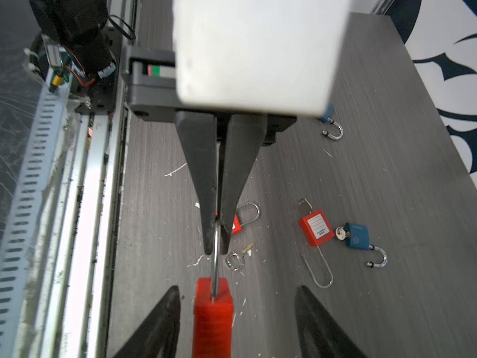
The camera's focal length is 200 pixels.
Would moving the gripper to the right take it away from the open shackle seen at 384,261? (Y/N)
N
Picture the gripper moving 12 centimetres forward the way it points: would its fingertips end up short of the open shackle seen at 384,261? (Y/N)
Y
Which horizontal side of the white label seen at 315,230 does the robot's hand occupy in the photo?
left
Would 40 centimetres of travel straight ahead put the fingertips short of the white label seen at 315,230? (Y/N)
N
